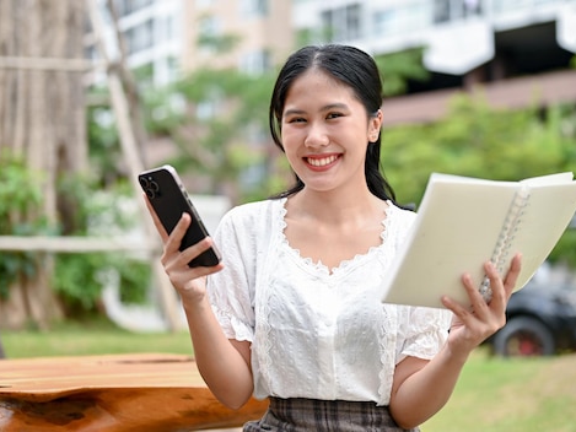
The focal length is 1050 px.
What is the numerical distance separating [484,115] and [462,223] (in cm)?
1687

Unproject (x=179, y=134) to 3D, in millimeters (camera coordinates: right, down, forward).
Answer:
(-2034, -1537, 19693)

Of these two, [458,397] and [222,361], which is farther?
[458,397]

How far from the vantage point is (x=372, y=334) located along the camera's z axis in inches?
66.1

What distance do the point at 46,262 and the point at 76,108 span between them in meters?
1.19

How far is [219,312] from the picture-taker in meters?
1.77

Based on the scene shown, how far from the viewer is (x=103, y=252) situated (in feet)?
23.9

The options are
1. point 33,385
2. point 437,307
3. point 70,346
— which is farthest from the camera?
point 70,346

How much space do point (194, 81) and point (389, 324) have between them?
17729mm

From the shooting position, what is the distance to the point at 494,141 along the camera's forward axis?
17544 millimetres

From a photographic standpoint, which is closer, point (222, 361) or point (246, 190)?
point (222, 361)

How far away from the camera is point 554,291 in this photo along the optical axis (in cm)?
1001

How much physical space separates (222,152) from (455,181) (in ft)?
60.7

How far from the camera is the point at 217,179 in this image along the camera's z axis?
65.4ft

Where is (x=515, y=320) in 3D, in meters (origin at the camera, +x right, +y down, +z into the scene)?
(2.14, 0.99, 9.84)

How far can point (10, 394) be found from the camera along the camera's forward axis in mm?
1764

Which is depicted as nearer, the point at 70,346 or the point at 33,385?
the point at 33,385

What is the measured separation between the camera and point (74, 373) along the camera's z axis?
2.20 m

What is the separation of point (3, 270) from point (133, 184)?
102 cm

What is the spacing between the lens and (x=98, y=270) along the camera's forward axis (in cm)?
732

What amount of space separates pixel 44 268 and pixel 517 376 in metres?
3.20

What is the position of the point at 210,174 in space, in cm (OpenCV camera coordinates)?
(-147, -78, 1984)

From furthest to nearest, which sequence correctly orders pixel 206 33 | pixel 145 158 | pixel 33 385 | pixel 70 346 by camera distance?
1. pixel 206 33
2. pixel 145 158
3. pixel 70 346
4. pixel 33 385
